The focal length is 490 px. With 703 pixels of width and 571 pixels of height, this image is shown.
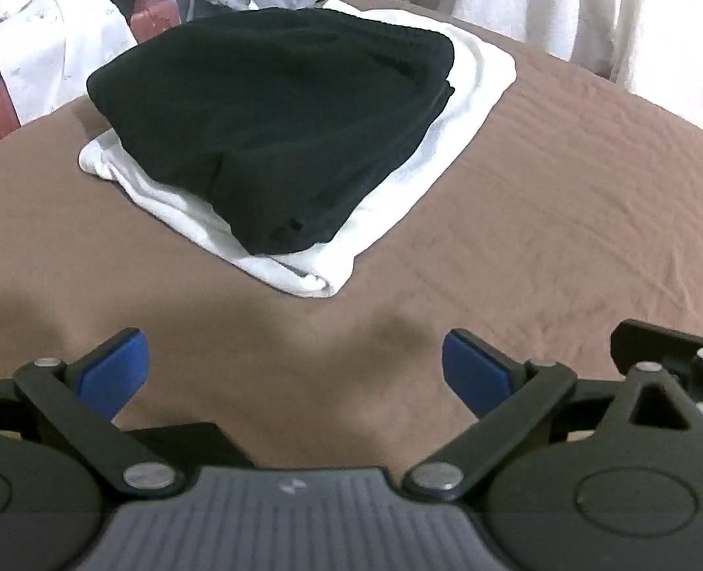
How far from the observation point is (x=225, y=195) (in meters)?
0.373

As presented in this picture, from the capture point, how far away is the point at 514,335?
0.373 metres

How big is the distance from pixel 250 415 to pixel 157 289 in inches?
5.34

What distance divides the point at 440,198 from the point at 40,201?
408 millimetres

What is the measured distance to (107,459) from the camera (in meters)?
0.066

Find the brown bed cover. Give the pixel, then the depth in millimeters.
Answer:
(580, 222), 459 millimeters

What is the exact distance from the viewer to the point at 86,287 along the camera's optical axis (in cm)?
36.7

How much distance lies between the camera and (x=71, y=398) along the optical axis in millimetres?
82

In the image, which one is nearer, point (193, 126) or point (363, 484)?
point (363, 484)

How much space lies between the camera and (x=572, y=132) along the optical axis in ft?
1.817

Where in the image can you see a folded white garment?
(453,107)

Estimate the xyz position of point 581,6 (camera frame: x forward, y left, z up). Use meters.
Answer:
(0.859, -0.521, 0.583)

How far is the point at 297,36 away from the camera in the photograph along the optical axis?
17.86 inches

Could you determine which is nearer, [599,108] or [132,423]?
[132,423]

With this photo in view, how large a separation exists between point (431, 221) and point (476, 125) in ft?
0.563

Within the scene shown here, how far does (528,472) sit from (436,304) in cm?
32.2

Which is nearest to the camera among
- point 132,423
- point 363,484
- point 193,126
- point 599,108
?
point 363,484

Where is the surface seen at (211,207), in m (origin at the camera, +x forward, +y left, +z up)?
(0.401, 0.118, 0.066)

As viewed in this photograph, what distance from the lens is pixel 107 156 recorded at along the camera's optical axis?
17.52 inches

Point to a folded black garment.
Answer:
[278, 123]
